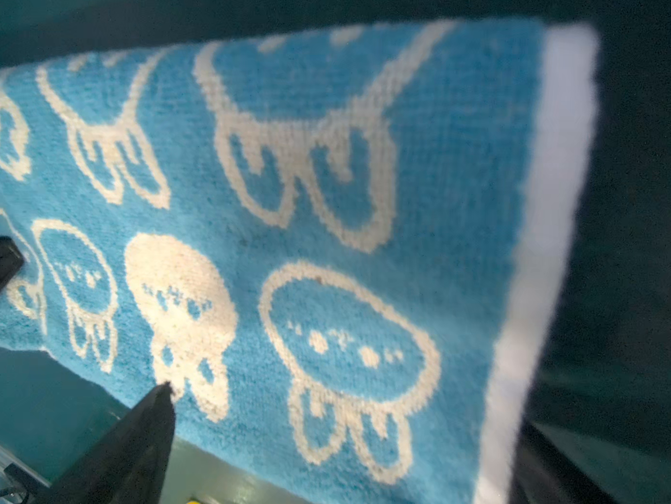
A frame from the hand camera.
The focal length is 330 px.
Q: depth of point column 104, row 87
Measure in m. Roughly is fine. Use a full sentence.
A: From where the picture was taken, point column 104, row 87 is about 0.08 m away.
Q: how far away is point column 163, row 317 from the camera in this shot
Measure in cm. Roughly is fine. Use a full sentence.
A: Point column 163, row 317 appears at a camera distance of 12 cm.
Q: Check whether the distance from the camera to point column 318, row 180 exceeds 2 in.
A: yes
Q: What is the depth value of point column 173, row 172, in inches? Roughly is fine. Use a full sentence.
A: Looking through the camera, point column 173, row 172 is about 3 in away.
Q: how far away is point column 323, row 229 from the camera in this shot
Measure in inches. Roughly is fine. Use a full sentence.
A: The depth of point column 323, row 229 is 3 in.
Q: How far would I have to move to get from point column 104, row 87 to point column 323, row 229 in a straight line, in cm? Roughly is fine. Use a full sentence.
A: The real-world distance between point column 104, row 87 and point column 323, row 229 is approximately 7 cm.
